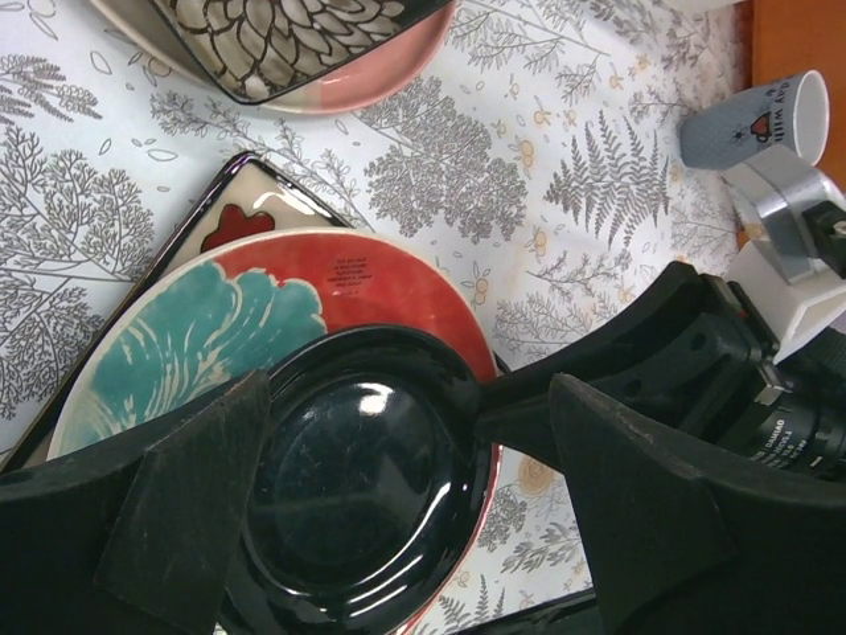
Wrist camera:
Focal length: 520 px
[INFO] the dark plate seen at [365, 509] offset from gripper (L/R): left 21 mm
[INFO] the dark plate seen at [365, 509] offset from the gripper tips along pointing direction: 7 mm
